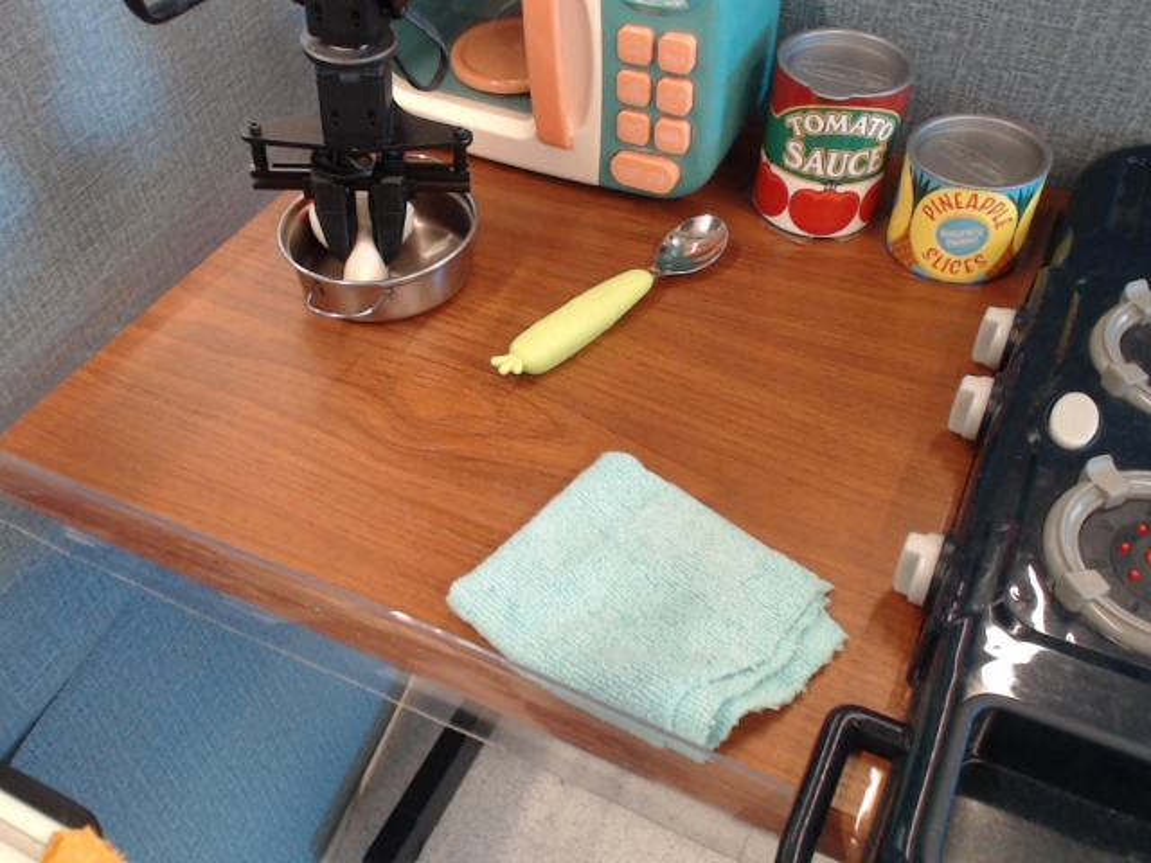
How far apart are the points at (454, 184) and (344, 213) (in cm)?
5.3
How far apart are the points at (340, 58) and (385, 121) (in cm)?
3.8
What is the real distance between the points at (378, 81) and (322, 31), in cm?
3.0
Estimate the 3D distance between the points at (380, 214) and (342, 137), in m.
0.041
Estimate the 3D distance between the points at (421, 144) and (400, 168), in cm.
1.7
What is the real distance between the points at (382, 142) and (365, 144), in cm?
0.7
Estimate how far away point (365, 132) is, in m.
0.484
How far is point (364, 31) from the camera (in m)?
0.449
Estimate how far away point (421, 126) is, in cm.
50.3
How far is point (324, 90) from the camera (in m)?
0.469
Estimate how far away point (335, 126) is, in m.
0.481
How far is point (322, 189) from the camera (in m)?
0.500
